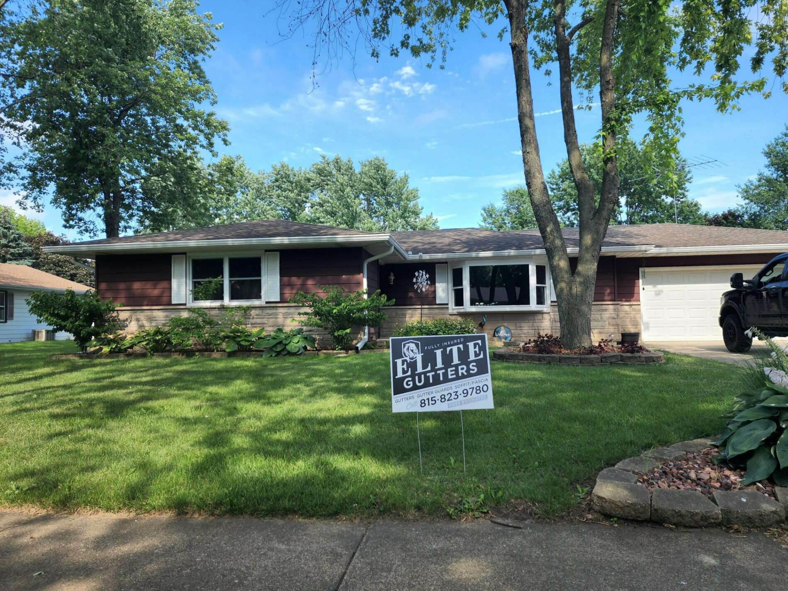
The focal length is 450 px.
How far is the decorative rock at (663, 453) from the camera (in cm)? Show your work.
Opposite edges: (641, 454), (686, 454)
Real size: about 33.2 cm
Size in the image = 686 - 641 = 45 px
Depth = focal length * real size / size in the image = 450 * 33.2 / 45 = 332.0 cm
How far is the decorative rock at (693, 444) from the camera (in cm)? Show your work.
Opposite edges: (670, 446), (717, 437)
Real size: about 37.4 cm
Size in the image = sqrt((717 - 670)^2 + (446 - 437)^2) = 48 px
Depth = focal length * real size / size in the image = 450 * 37.4 / 48 = 350.6 cm
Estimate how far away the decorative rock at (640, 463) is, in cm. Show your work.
Opposite edges: (615, 465), (659, 464)
Real size: about 30.5 cm
Size in the image = sqrt((659 - 615)^2 + (465 - 464)^2) = 44 px
Depth = focal length * real size / size in the image = 450 * 30.5 / 44 = 311.9 cm
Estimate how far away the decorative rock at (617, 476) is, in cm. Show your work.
Opposite edges: (598, 473), (637, 477)
Real size: about 25.5 cm
Size in the image = sqrt((637 - 598)^2 + (477 - 473)^2) = 39 px
Depth = focal length * real size / size in the image = 450 * 25.5 / 39 = 294.2 cm
